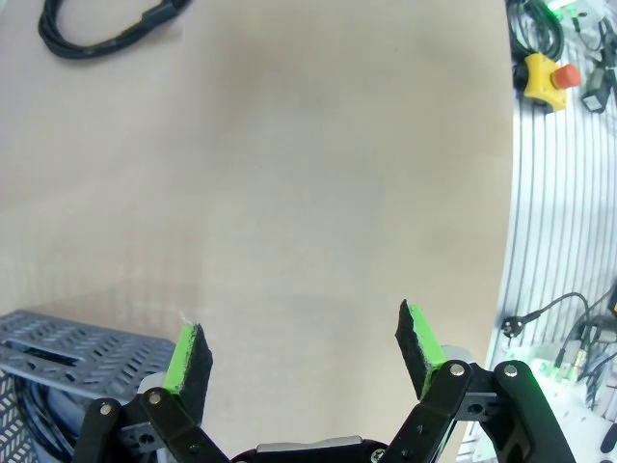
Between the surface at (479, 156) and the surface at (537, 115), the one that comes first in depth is the surface at (479, 156).
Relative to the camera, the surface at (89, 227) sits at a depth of 27.0 cm.
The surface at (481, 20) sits 30.5 cm from the camera.
